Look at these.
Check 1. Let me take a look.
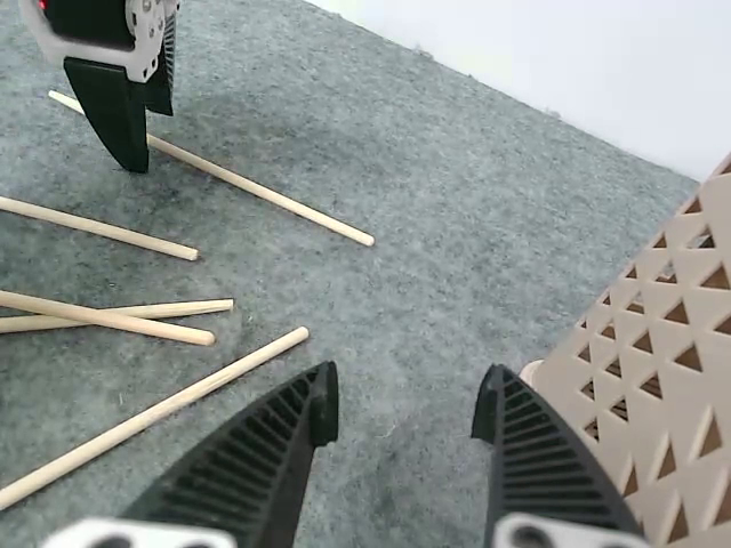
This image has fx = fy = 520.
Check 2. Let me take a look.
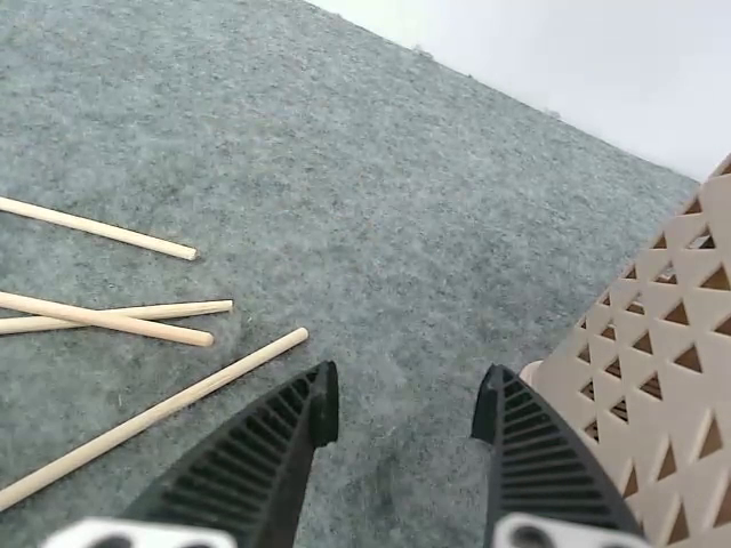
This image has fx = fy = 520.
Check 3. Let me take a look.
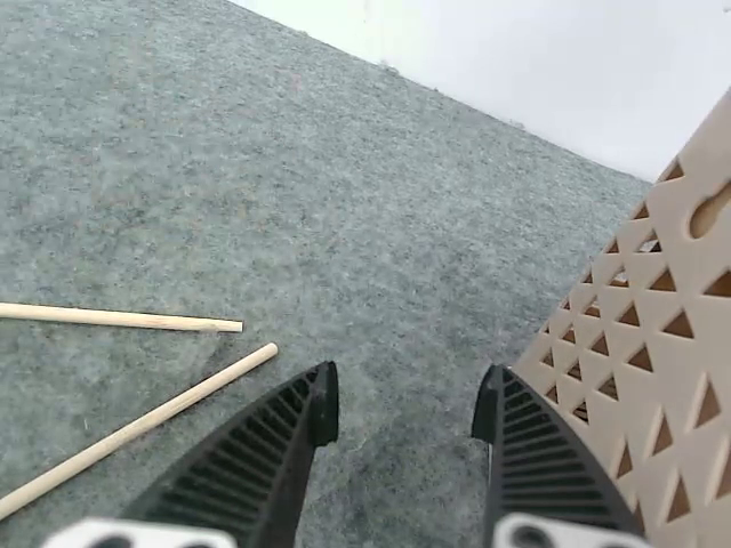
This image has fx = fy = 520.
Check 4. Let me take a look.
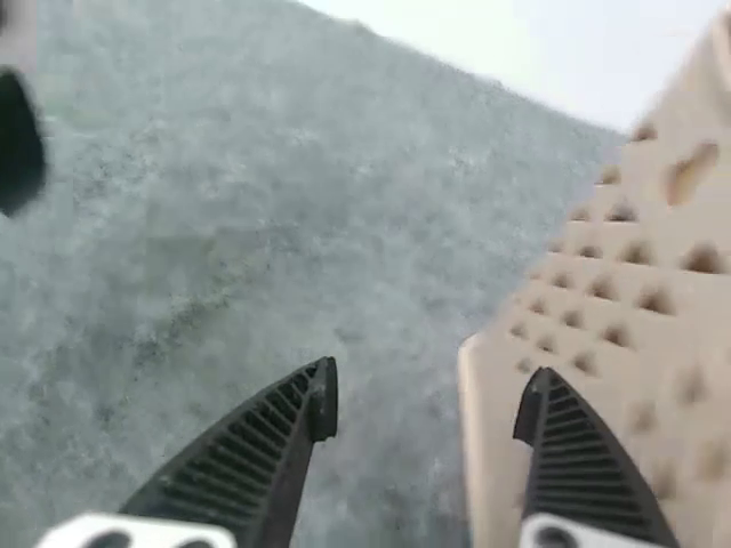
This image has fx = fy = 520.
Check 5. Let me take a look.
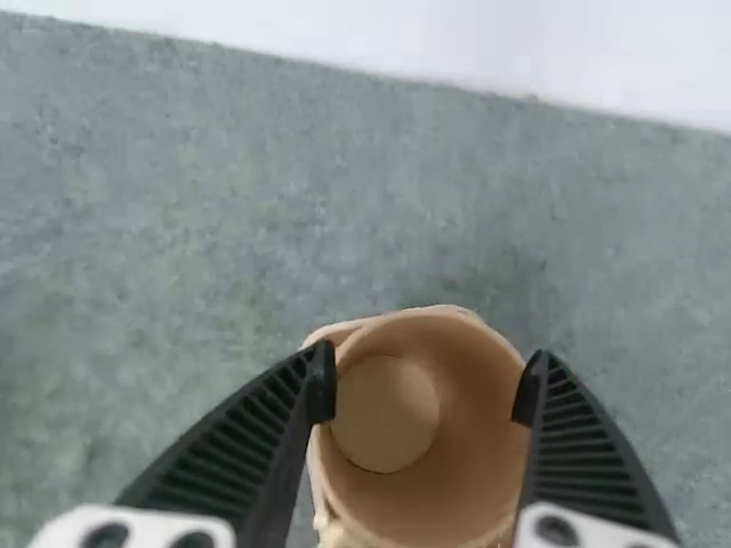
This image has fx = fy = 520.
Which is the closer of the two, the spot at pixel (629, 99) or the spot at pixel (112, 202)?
the spot at pixel (112, 202)

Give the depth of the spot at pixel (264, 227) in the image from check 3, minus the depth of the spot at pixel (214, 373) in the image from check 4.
45 mm

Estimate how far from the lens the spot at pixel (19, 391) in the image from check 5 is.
305 mm

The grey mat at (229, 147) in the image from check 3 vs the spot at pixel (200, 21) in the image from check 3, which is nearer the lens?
the grey mat at (229, 147) in the image from check 3

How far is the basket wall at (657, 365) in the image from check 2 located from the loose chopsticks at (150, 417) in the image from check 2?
156 mm

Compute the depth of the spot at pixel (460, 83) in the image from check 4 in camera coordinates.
335 mm

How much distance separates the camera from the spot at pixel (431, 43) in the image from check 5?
394 mm

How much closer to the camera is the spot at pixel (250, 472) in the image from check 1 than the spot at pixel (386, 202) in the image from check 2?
162 mm

